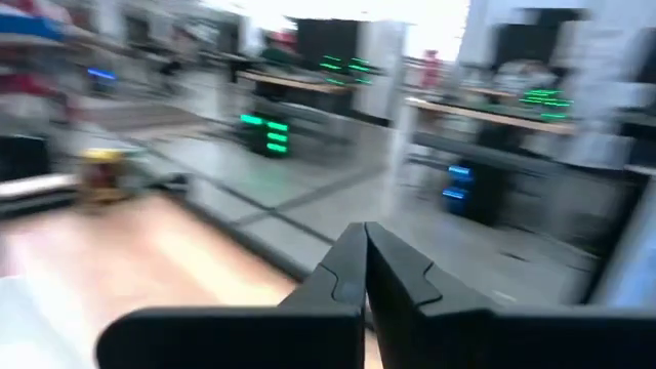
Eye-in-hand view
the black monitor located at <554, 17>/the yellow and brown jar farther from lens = the black monitor
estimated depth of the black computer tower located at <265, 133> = 149 inches
